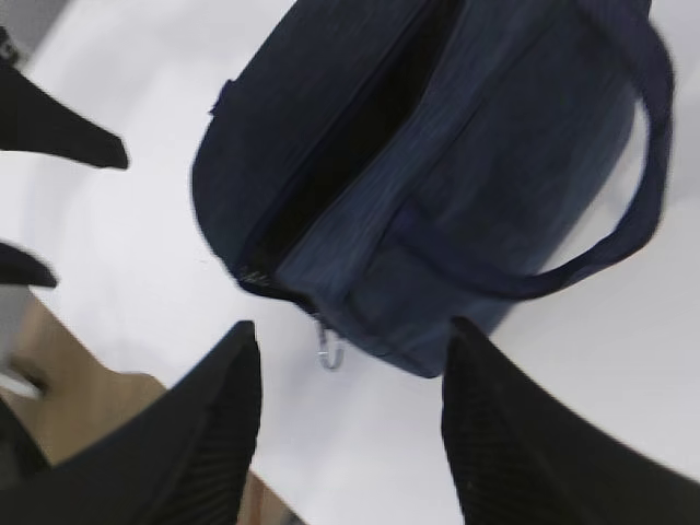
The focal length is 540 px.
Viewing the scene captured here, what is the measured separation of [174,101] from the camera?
1.693ft

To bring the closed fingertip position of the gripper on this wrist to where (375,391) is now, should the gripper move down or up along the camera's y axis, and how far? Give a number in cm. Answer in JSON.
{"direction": "down", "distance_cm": 7.9}

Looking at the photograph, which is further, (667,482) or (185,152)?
(185,152)

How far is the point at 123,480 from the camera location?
0.208 feet

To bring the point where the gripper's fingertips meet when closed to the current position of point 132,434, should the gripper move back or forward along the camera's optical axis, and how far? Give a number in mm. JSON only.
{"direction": "back", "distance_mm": 45}

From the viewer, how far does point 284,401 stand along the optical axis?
397mm

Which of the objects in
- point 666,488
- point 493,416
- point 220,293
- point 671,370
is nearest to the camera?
point 666,488

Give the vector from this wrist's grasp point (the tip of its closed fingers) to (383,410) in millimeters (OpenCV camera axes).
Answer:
(23, 92, 254)

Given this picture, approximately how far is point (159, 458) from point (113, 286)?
462mm

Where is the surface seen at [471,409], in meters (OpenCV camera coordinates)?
(0.021, 0.029, 0.095)

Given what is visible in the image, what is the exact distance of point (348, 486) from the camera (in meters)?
0.377

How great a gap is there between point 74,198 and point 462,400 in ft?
1.713

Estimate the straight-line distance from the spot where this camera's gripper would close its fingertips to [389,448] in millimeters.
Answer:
277

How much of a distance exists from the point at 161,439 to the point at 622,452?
0.200ft

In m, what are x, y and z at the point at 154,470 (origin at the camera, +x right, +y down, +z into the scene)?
(-0.024, 0.028, 0.066)

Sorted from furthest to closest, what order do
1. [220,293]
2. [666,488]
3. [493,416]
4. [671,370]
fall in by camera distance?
[220,293] > [671,370] > [493,416] > [666,488]

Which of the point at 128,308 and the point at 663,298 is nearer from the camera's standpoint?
the point at 663,298

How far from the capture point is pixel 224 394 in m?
0.090

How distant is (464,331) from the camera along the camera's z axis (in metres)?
0.111

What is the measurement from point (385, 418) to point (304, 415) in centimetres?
6.0

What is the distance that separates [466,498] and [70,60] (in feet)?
2.028

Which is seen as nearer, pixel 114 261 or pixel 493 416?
pixel 493 416

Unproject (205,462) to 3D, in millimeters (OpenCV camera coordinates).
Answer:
(-22, 32, 80)

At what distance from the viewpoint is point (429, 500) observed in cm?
35.9

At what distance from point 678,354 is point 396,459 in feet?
0.614

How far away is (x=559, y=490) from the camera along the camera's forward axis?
0.061 m

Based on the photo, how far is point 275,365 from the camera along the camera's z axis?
0.405 metres
